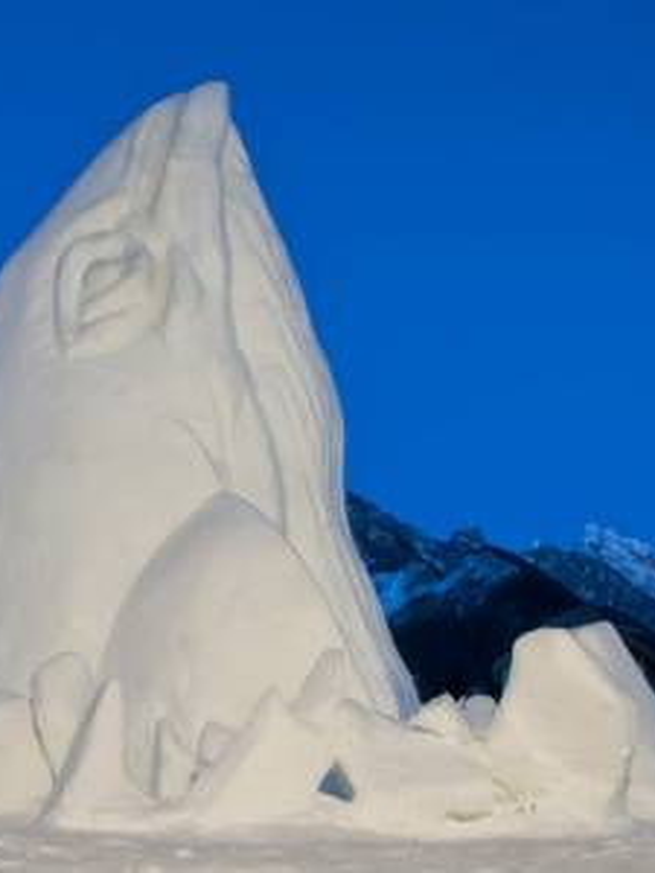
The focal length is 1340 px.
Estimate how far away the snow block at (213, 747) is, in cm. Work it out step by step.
Opposite edges: (224, 724), (199, 767)
Physical size ≈ 30.5 cm
Size in pixels = √((224 − 199)² + (767 − 724)²) = 50 px
Distance from the camera = focal length × physical size / size in pixels = 1340 × 30.5 / 50 = 817.4 cm
